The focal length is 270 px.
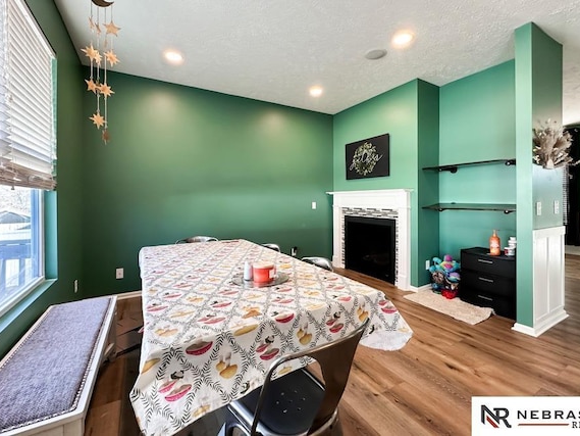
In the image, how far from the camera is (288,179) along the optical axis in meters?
4.51

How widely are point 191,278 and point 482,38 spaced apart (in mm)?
3261

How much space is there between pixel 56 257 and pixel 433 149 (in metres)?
4.22

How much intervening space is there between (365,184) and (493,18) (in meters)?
2.40

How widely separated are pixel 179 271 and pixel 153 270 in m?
0.18

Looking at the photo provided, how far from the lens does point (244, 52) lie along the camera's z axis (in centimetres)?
286

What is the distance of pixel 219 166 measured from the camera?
3.93 meters

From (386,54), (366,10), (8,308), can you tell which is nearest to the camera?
(8,308)

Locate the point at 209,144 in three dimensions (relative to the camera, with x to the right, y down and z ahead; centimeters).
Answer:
(-112, -102, 385)

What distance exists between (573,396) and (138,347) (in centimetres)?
302

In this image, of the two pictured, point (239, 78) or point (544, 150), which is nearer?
point (544, 150)

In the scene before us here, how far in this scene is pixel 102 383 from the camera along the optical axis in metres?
1.87

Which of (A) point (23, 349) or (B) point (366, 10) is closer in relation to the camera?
(A) point (23, 349)

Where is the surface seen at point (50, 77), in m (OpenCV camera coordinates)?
(-1.86, -1.10, 2.18)

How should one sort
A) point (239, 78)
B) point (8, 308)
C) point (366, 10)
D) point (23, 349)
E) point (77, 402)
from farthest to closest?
point (239, 78) > point (366, 10) > point (8, 308) > point (23, 349) > point (77, 402)

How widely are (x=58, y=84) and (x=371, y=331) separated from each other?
297cm

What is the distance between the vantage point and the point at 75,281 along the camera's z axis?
281cm

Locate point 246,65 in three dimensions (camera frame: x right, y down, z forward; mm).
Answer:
(-495, -1730, 3138)

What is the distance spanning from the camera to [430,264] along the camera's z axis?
11.8ft

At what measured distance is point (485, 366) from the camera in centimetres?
193

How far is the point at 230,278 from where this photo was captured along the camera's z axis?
154cm

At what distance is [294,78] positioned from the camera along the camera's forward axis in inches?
136
